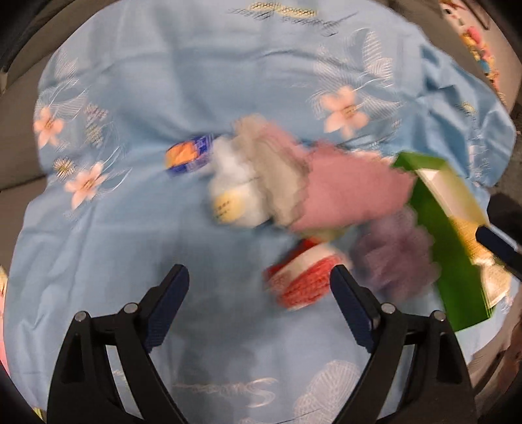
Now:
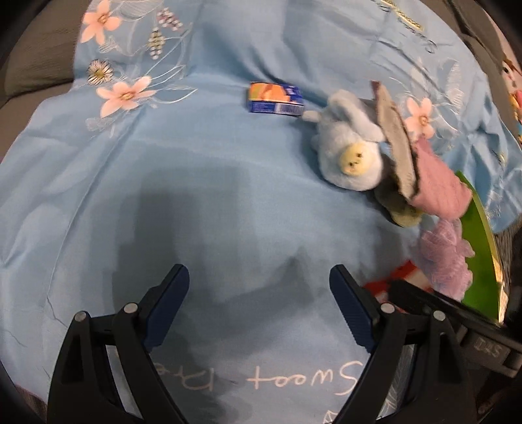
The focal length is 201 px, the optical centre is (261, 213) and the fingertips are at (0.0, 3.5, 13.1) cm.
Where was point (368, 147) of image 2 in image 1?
[236, 192]
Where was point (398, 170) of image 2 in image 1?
[275, 200]
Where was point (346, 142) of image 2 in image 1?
[220, 192]
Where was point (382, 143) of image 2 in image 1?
[257, 179]
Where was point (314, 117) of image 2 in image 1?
[208, 170]
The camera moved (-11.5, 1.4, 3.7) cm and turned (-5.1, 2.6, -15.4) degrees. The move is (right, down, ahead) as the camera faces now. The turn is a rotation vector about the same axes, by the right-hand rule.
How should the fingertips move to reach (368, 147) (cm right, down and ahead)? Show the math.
In image 1: (236, 192)
Lens distortion: too large to triangulate
Depth by eye: about 14.8 cm
Right of the camera: about 9.2 cm
Down from the camera: about -5.6 cm
From the fingertips = (right, down, depth) - fingertips = (9.2, -5.6, 14.8) - (0.0, 3.5, 13.1) = (9.2, -9.1, 1.7) cm
Between the fingers? no
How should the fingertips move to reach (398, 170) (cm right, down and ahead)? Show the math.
In image 1: (275, 200)
Lens distortion: too large to triangulate
Depth by eye: about 14.4 cm
Right of the camera: about 12.1 cm
Down from the camera: about -3.8 cm
From the fingertips = (right, down, depth) - fingertips = (12.1, -3.8, 14.4) - (0.0, 3.5, 13.1) = (12.1, -7.3, 1.3) cm
Between the fingers? no
